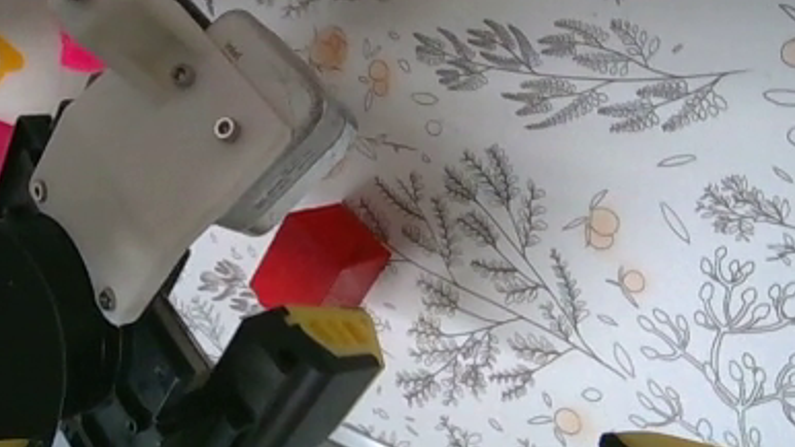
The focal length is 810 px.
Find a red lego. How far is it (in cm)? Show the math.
Position in the image: (320, 256)
Edges: (263, 257), (389, 254)
Span in pixels = √((389 − 263)² + (257 − 254)²) = 126 px
Real span ≈ 4.8 cm
Depth = focal length × real span ÷ span in pixels = 810 × 4.8 ÷ 126 = 30.9 cm
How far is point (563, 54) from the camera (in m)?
0.259
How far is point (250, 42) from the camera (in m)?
0.187
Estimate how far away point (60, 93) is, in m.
0.379
